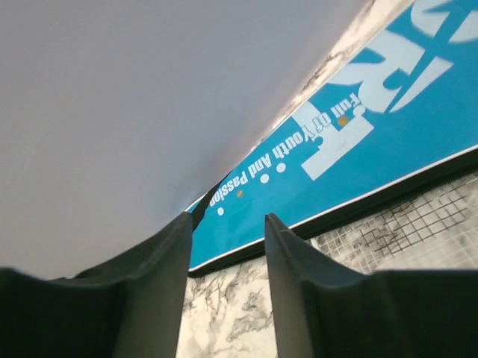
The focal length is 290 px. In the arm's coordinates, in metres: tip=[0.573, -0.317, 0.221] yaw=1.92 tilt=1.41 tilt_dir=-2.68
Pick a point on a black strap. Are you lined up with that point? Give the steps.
Black strap: at (198, 212)
Where the gripper would land if it went straight down: (342, 272)
Offset right in the image ≈ -0.187 m
Offset up in the image ≈ 0.105 m
Image right, in the arm's axes = (cos(yaw), sin(yaw)) = (cos(1.92), sin(1.92)) = (-0.342, 0.940)
Image up, in the arm's axes = (-sin(yaw), cos(yaw)) = (-0.940, -0.342)
Move = offset right × image right + offset up × image up = -0.187 × (-0.342, 0.940) + 0.105 × (-0.940, -0.342) = (-0.035, -0.212) m
Target = tip + move = (0.573, -0.317) + (-0.035, -0.212) = (0.538, -0.529) m
Distance to move = √((-0.035)² + (-0.212)²) = 0.215 m
Lined up (within 0.02 m)? 0.215 ≥ 0.02, so no
